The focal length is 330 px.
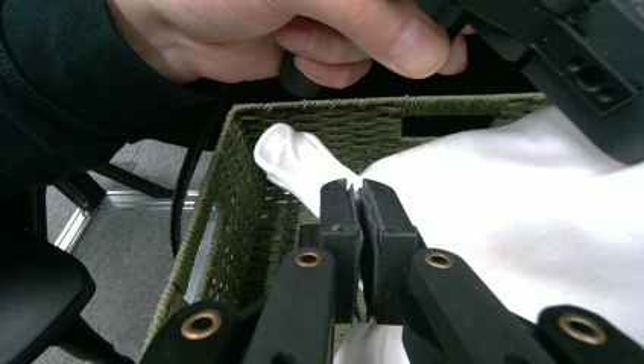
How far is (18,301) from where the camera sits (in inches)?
10.23

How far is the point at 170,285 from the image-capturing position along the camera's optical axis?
0.19 meters

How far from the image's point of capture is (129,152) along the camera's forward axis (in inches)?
56.74

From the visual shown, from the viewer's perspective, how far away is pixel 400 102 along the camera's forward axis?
0.28 metres

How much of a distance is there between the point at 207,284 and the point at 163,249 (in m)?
1.01

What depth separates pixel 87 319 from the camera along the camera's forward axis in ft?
3.31

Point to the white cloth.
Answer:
[532, 197]

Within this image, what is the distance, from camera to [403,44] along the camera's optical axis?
0.320 ft

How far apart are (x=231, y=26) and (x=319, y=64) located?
39 mm

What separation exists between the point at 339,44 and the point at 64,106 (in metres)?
0.15

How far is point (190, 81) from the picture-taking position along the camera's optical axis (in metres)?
0.18

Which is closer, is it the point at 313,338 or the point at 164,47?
the point at 313,338

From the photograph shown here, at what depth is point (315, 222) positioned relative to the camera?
34.2 centimetres

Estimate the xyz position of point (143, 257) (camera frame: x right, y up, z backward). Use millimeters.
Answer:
(-608, -258, -1122)

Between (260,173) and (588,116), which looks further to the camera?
(260,173)

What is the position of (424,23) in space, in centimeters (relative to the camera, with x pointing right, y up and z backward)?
(2.9, 4.5, -9.3)

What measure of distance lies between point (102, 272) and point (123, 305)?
0.548ft

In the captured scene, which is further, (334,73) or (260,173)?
(260,173)
